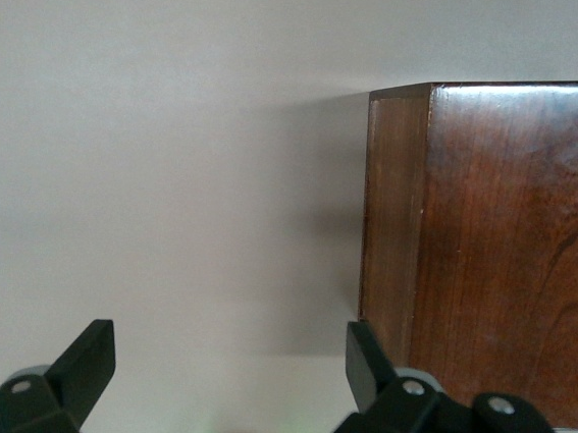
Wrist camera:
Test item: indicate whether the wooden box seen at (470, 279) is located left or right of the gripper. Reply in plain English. Right, that's it.
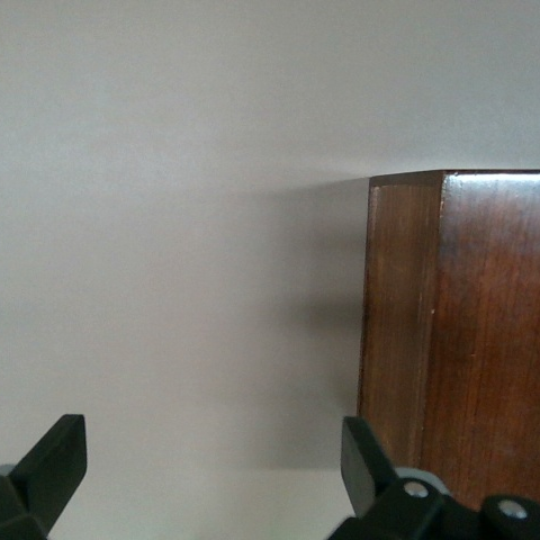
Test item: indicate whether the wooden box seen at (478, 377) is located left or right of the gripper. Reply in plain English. Right, that's it.
